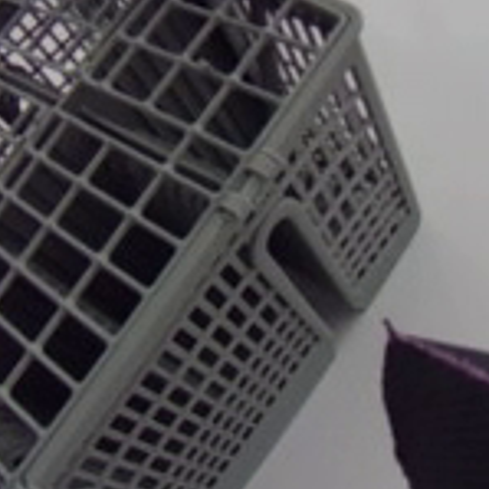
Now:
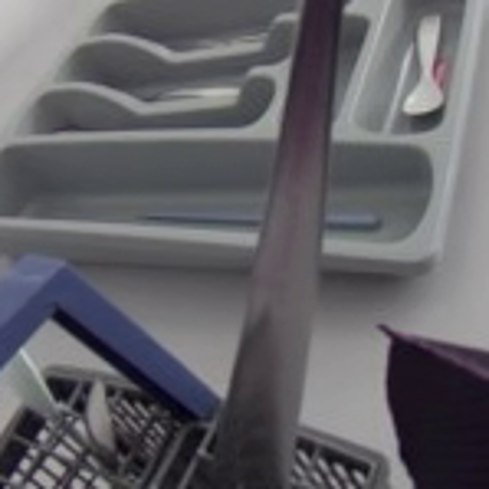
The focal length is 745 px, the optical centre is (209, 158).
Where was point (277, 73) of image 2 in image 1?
out of view
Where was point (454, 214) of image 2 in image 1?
out of view
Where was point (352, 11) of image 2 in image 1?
out of view
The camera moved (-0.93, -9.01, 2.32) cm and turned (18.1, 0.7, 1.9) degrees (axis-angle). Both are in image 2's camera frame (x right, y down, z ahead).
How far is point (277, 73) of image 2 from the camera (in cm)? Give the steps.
Same point in image 1: out of view, so can't triangulate
Estimated depth ≈ 50.5 cm
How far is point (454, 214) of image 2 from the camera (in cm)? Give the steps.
Same point in image 1: out of view, so can't triangulate
Estimated depth ≈ 41.2 cm
